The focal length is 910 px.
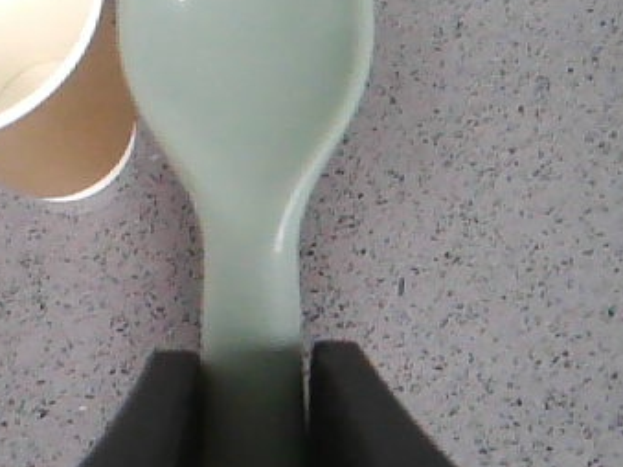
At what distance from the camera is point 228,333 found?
0.121 metres

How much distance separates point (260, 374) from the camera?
118 millimetres

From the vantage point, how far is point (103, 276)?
1.142ft

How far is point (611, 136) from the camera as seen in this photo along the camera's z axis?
36.0cm

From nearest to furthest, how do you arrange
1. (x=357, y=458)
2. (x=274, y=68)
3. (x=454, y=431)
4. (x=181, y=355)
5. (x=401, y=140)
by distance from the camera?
(x=357, y=458) → (x=181, y=355) → (x=274, y=68) → (x=454, y=431) → (x=401, y=140)

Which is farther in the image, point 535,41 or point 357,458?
point 535,41

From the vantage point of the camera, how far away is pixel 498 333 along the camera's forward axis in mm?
343

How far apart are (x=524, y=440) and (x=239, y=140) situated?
0.232 meters

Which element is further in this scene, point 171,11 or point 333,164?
point 333,164

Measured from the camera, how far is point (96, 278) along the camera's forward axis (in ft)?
1.142

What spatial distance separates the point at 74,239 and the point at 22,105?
0.132 meters

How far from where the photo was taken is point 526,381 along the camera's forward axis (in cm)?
33.9

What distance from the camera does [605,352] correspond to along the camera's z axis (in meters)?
0.342

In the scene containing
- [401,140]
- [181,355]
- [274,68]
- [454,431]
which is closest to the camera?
[181,355]

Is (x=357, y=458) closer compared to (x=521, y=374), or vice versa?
(x=357, y=458)

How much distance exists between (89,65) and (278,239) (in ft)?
0.431

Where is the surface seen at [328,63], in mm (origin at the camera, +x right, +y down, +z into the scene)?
(3, -26, 140)

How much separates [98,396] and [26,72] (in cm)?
13.3

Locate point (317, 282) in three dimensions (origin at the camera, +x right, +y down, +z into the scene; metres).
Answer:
(0.002, 0.018, 0.346)

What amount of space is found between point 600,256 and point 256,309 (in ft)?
0.834

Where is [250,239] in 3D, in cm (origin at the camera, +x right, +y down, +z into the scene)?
(-0.9, 0.1, 12.9)

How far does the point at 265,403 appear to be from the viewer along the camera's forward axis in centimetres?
11.7

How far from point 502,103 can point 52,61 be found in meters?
0.182
